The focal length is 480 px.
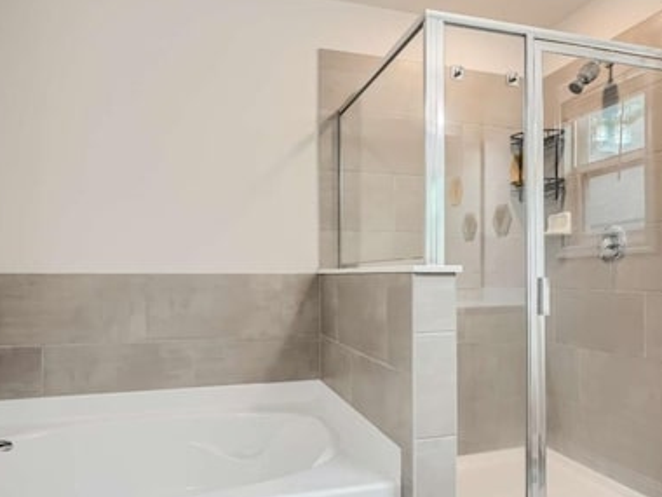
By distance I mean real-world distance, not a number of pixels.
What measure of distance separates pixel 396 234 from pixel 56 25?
1706mm

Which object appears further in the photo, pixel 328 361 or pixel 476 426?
pixel 328 361

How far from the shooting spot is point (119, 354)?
2.22m

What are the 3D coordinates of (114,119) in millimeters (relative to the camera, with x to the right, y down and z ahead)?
(-948, -560, 2270)

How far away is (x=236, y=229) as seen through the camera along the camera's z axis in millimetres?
2366

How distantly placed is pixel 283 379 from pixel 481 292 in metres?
1.08

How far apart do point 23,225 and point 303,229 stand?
120 cm

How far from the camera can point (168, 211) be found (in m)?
2.30

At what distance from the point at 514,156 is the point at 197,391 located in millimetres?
1753

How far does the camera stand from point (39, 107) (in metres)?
2.21

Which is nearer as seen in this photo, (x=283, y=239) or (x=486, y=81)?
(x=486, y=81)

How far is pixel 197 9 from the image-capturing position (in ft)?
7.86

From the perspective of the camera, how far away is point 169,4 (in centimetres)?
237

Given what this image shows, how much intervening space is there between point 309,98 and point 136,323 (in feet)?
4.43

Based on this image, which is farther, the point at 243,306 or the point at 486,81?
the point at 243,306

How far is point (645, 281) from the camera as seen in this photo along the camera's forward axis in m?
2.00

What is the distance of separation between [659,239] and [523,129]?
2.56ft

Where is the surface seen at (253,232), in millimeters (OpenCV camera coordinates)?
(-365, -68, 2386)

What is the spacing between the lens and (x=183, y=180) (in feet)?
7.62

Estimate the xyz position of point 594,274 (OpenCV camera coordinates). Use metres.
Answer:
(1.19, 0.12, 2.09)

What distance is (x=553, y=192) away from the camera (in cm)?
192
